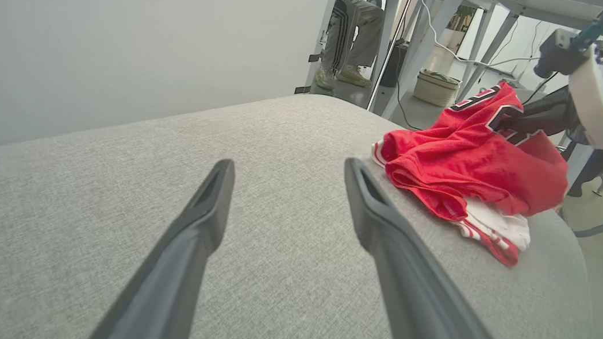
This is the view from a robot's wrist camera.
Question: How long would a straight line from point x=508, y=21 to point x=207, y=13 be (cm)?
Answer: About 178.3 centimetres apart.

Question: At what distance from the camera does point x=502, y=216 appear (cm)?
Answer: The camera is 32.4 centimetres from point x=502, y=216.

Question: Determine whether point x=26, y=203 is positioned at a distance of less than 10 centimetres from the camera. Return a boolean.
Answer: false

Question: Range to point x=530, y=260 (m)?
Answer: Roughly 0.307 metres from the viewpoint.

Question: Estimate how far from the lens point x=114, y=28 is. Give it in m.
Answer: It's 0.409 metres away.

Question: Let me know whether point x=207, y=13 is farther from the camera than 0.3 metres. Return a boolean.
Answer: true

